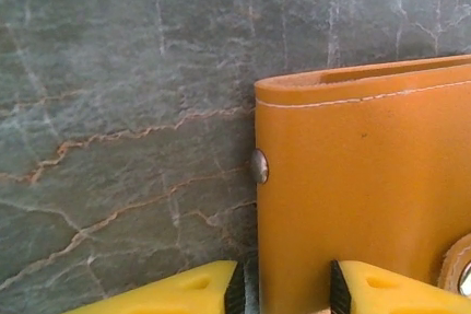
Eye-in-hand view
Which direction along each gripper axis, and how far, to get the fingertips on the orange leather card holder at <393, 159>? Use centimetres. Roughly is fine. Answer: 2 to the right, 3 up, 1 forward
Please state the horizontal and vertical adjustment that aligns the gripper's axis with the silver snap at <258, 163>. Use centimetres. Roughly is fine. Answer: 1 to the left, 3 up
